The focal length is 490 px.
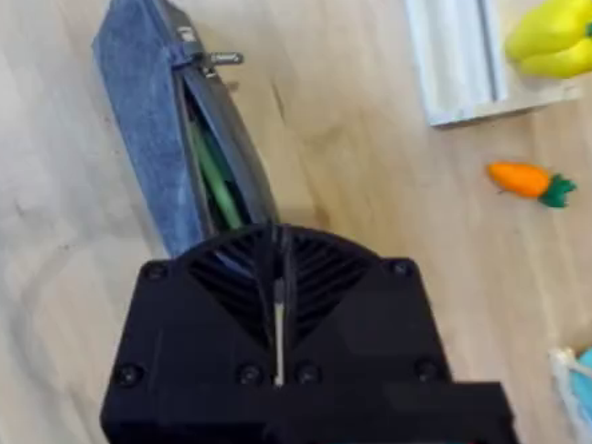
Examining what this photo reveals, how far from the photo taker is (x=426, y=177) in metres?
0.429

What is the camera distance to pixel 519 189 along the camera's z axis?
0.433 metres

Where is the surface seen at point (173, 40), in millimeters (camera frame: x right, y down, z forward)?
(-70, -103, 274)

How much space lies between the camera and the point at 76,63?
34.8 centimetres

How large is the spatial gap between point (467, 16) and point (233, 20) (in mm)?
187

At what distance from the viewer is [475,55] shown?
39.3cm

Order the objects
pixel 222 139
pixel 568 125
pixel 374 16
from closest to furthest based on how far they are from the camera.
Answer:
pixel 222 139, pixel 374 16, pixel 568 125

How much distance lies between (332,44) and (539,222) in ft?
0.830

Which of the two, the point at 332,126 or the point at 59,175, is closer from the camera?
the point at 59,175

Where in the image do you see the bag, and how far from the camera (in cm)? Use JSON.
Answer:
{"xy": [143, 126], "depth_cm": 30.9}

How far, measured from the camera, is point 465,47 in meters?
0.397

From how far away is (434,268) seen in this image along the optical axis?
0.436 metres

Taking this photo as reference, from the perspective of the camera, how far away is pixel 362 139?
41.1 cm

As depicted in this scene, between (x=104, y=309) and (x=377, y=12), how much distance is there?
32.5 centimetres

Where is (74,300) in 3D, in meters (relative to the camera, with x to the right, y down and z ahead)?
(-0.165, 0.058, 0.358)

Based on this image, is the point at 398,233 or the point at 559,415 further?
the point at 559,415

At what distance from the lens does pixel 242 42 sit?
0.380 metres

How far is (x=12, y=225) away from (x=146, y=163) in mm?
114
